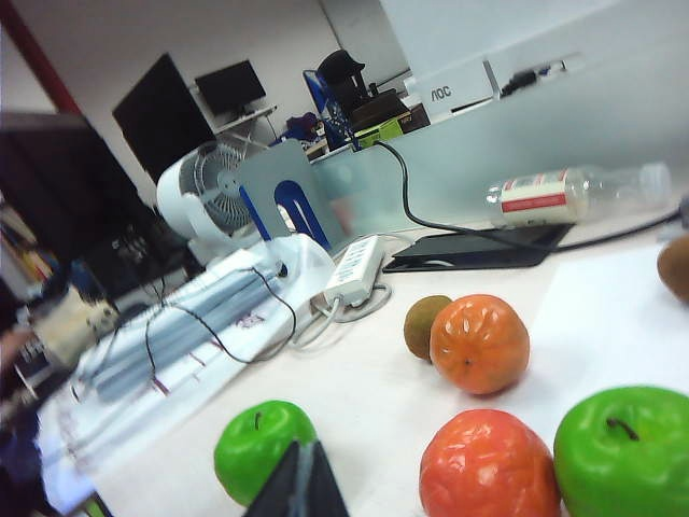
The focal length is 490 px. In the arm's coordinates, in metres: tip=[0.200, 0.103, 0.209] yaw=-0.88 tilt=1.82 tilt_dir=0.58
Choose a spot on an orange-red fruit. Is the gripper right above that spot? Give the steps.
Orange-red fruit: at (490, 467)
Where the gripper would land: below the image
Gap right in the image ≈ 0.028 m
Gap up in the image ≈ 0.128 m
Image right, in the arm's axes = (cos(yaw), sin(yaw)) = (cos(-0.88), sin(-0.88)) = (0.637, -0.771)
Image up, in the arm's axes = (-sin(yaw), cos(yaw)) = (0.771, 0.637)
Move = gap right * image right + gap up * image up = 0.028 * (0.637, -0.771) + 0.128 * (0.771, 0.637) = (0.117, 0.060) m
Goal = tip + move = (0.200, 0.103) + (0.117, 0.060) = (0.317, 0.163) m
Distance to move = sqrt(0.117^2 + 0.060^2) = 0.131 m
Lined up (within 0.02 m)? 0.131 >= 0.02, so no
